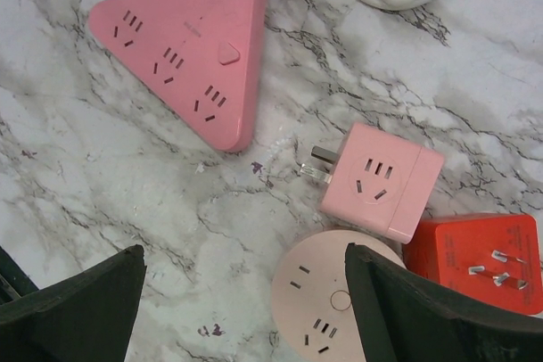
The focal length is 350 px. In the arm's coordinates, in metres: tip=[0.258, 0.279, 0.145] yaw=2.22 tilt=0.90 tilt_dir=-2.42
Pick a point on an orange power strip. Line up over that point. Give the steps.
Orange power strip: at (482, 255)
Spot straight below the gripper: (270, 236)
Offset right in the image ~ 0.134 m
Offset up in the image ~ -0.011 m
Image right, in the arm's axes = (cos(yaw), sin(yaw)) = (cos(2.22), sin(2.22)) = (-0.605, 0.797)
Image up, in the arm's axes = (-sin(yaw), cos(yaw)) = (-0.797, -0.605)
Move = offset right * image right + offset up * image up = 0.134 * (-0.605, 0.797) + (-0.011) * (-0.797, -0.605) = (-0.072, 0.113) m
New position = tip + move = (0.258, 0.279) + (-0.072, 0.113) = (0.186, 0.392) m
Distance to move = sqrt((-0.072)**2 + 0.113**2) = 0.134 m
Already lined up (within 0.02 m)? 0.134 >= 0.02, so no
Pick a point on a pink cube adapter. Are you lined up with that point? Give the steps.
Pink cube adapter: at (383, 175)
Spot straight below the gripper: (270, 236)
Offset right in the image ~ 0.074 m
Offset up in the image ~ 0.039 m
Image right, in the arm's axes = (cos(yaw), sin(yaw)) = (cos(2.22), sin(2.22)) = (-0.605, 0.797)
Image up, in the arm's axes = (-sin(yaw), cos(yaw)) = (-0.797, -0.605)
Move = offset right * image right + offset up * image up = 0.074 * (-0.605, 0.797) + 0.039 * (-0.797, -0.605) = (-0.076, 0.035) m
New position = tip + move = (0.258, 0.279) + (-0.076, 0.035) = (0.182, 0.314) m
Distance to move = sqrt((-0.076)**2 + 0.035**2) = 0.084 m
Lined up (within 0.02 m)? 0.084 >= 0.02, so no
